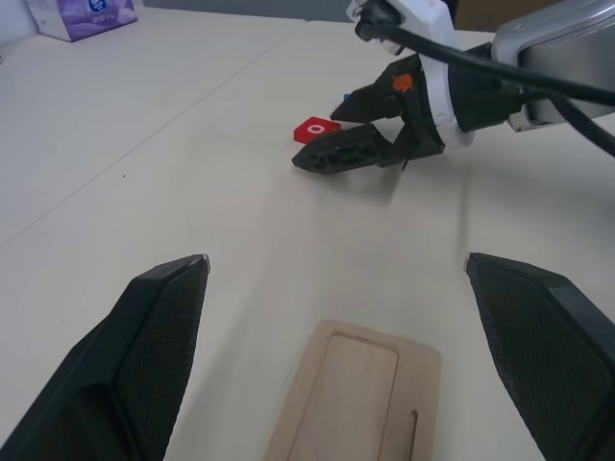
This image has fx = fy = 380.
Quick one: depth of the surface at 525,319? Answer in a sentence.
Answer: In this image, the depth of the surface at 525,319 is roughly 7.7 centimeters.
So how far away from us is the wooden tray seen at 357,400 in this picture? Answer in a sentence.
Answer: The picture puts the wooden tray seen at 357,400 at a depth of 18.0 centimeters.
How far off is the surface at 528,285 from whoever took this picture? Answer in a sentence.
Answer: The picture puts the surface at 528,285 at a depth of 7.7 centimeters.
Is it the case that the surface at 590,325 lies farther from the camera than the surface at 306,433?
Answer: No
